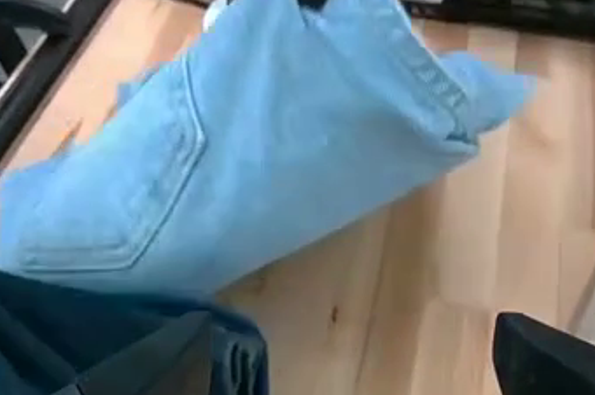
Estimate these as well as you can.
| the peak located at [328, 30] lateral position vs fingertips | Left: 2 millimetres |
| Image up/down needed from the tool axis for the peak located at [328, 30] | Up |
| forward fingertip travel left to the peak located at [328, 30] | 121 millimetres |
